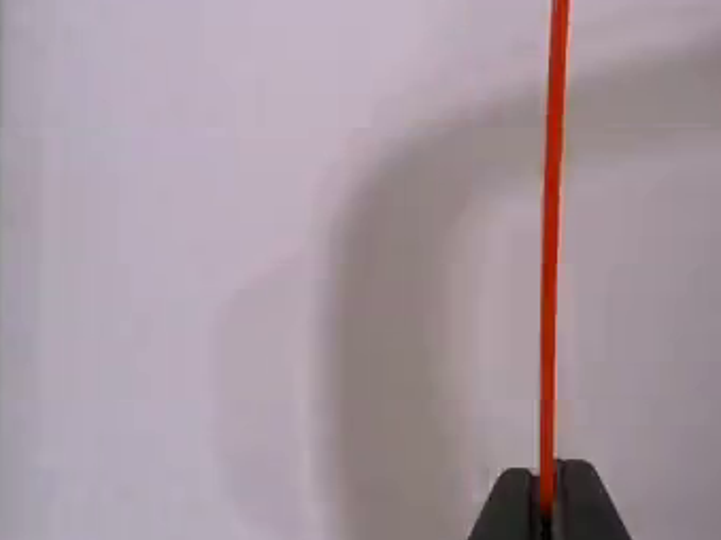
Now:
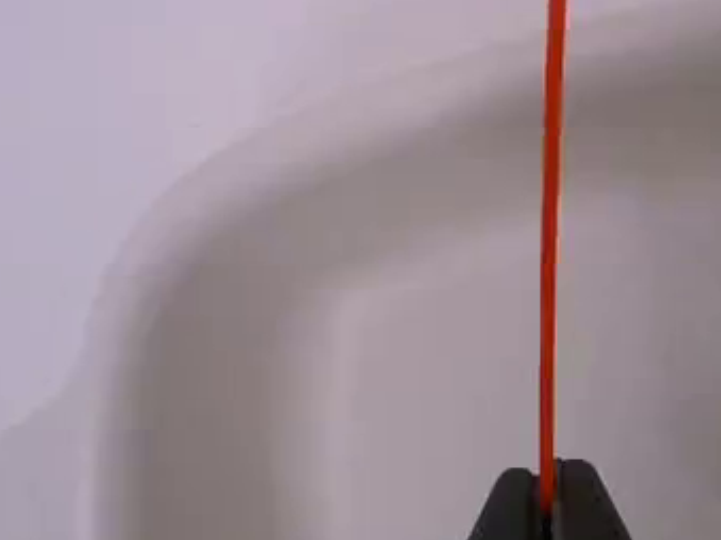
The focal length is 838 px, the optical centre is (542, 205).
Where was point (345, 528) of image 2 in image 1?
[500, 390]
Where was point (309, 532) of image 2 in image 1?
[470, 391]
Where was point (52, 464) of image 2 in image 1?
[253, 322]
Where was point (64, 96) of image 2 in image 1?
[267, 18]
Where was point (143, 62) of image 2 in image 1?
out of view
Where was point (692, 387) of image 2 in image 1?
out of view
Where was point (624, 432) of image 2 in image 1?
out of view
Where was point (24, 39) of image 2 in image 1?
out of view
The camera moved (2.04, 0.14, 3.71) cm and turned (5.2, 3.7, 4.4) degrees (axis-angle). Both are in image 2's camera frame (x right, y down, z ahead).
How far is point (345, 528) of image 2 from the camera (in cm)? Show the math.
Match in image 1: (500, 390)
Lens distortion: small
With the camera's turn undone = (500, 390) rotated by (-5.2, -3.7, -4.4) degrees = (462, 478)
Disparity in x = 462 − 345 = 117 px
Pixels from centre = 462 − 542 = -80 px
Depth = (focal length × move right − pixels from centre × move ahead) ÷ disparity = (838 × 2.04 − (-80) × 3.71) ÷ 117 = (1709.52 − (-296.8)) ÷ 117 = 2006.32 ÷ 117 = 17.1 cm
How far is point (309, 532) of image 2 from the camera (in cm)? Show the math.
Match in image 1: (470, 391)
Lens distortion: small
With the camera's turn undone = (470, 391) rotated by (-5.2, -3.7, -4.4) degrees = (431, 482)
Disparity in x = 431 − 309 = 122 px
Pixels from centre = 431 − 542 = -111 px
Depth = (focal length × move right − pixels from centre × move ahead) ÷ disparity = (838 × 2.04 − (-111) × 3.71) ÷ 122 = (1709.52 − (-411.81)) ÷ 122 = 2121.33 ÷ 122 = 17.4 cm
